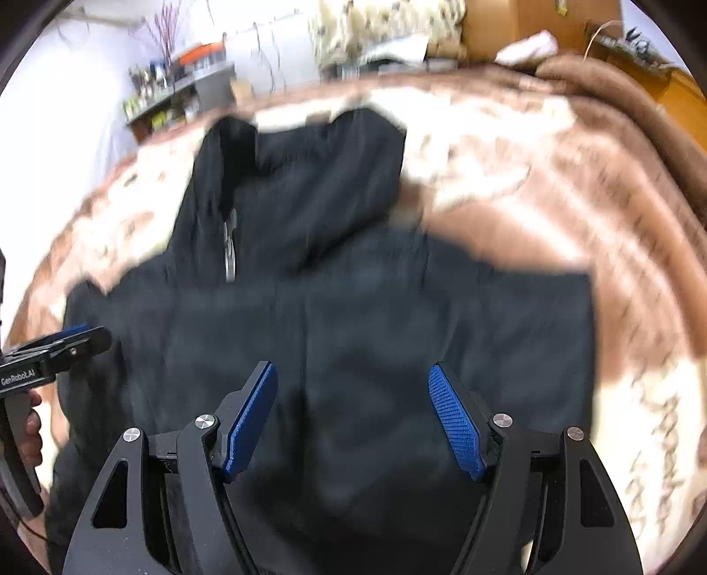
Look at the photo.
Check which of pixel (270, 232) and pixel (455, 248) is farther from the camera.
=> Pixel (270, 232).
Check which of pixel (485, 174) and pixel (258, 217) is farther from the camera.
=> Pixel (485, 174).
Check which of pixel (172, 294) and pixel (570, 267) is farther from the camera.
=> Pixel (172, 294).
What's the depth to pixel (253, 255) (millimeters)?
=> 223 millimeters.
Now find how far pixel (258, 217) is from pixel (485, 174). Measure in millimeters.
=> 276 millimeters.
